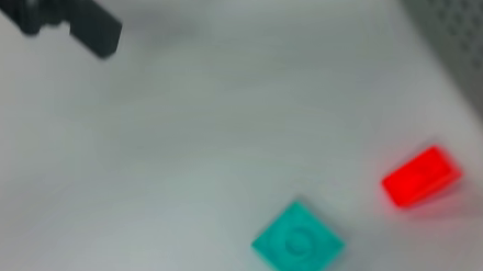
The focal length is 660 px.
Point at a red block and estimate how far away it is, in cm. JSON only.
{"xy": [430, 171], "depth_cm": 31.4}
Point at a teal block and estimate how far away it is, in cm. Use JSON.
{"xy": [296, 245], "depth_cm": 31.4}
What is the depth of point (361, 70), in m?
0.355
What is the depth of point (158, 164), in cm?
34.2
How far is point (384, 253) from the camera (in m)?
0.317
